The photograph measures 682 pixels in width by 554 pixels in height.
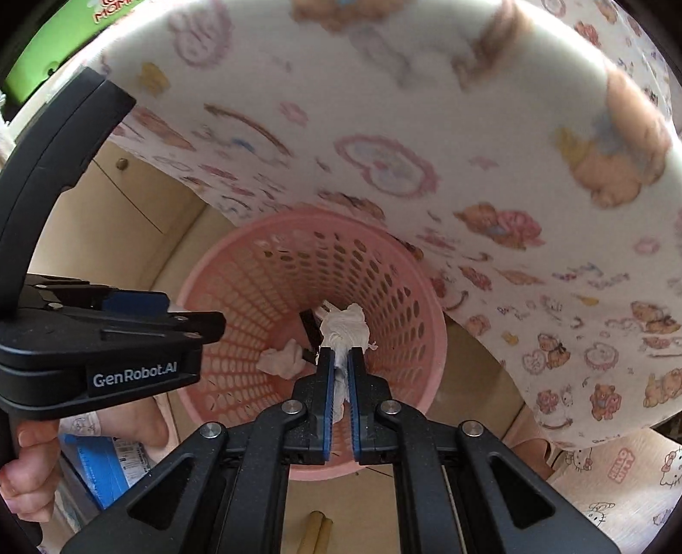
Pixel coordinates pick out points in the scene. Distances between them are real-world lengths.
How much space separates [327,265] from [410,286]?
115mm

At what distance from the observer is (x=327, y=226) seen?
25.0 centimetres

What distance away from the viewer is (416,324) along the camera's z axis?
23.9 cm

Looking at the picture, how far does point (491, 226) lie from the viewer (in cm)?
8.3

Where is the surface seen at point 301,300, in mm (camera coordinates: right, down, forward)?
(-59, 35, 390)

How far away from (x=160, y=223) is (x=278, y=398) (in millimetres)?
374

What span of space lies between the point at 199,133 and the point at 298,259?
0.708 feet

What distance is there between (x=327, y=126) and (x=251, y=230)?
0.193 meters

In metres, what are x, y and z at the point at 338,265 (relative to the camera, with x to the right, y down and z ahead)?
(-0.003, -0.013, 0.310)

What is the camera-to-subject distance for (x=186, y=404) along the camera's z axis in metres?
0.178

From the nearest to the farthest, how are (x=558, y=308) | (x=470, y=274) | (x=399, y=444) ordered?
(x=399, y=444) → (x=558, y=308) → (x=470, y=274)

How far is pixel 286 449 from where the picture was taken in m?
0.060

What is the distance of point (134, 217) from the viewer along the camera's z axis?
333 mm

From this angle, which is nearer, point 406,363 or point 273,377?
point 406,363

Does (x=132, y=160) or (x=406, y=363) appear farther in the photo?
(x=132, y=160)

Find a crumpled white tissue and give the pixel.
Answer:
(345, 325)

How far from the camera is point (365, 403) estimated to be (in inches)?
3.12

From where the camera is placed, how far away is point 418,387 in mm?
201
